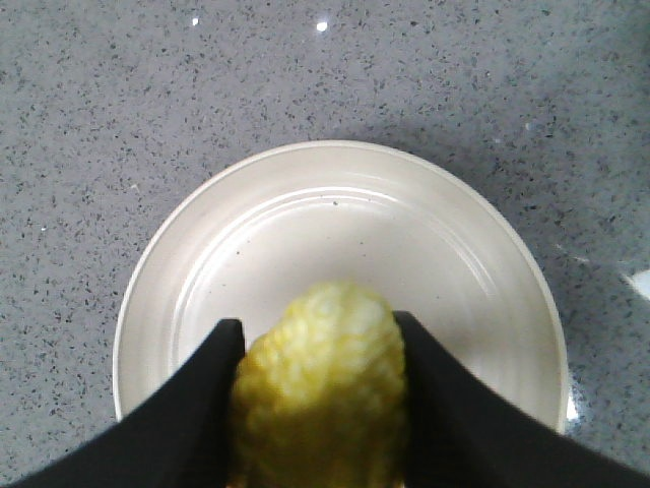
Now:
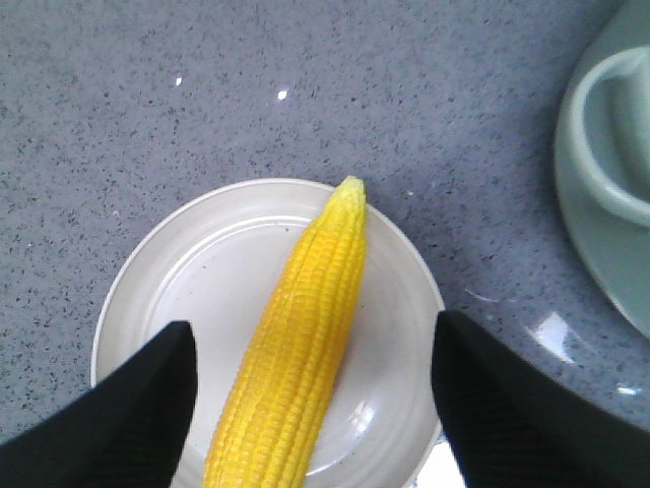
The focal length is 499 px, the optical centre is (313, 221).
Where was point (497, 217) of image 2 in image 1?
[617, 165]
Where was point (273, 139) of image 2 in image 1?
[314, 84]
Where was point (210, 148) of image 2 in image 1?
[238, 102]
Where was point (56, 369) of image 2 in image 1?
[83, 370]
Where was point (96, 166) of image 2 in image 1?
[108, 132]
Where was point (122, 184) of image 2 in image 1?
[139, 152]
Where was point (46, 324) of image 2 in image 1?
[68, 319]
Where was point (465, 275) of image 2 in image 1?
[577, 243]
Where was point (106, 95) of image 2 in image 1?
[112, 46]
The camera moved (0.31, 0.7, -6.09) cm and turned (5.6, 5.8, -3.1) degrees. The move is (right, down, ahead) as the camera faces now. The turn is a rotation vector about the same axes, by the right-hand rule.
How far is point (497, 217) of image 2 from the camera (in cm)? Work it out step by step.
In image 1: (617, 165)
Lens distortion: small
Without the rotation = (617, 165) rotated by (-5.6, -5.8, 3.1) degrees = (552, 230)
Parallax in x = 552 - 497 = 55 px
Pixels from centre = 552 - 313 = 239 px
Depth = (focal length * move right - pixels from centre * move ahead) / parallax = (499 * 0.31 - 239 * (-6.09)) / 55 = (154.69 - (-1455.51)) / 55 = 1610.2 / 55 = 29.3 cm
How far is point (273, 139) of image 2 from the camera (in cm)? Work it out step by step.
In image 1: (314, 84)
Lens distortion: small
Without the rotation = (314, 84) rotated by (-5.6, -5.8, 3.1) degrees = (270, 134)
Parallax in y = 134 - 139 = -5 px, too small to triangulate
Depth by eye ~ 32.7 cm
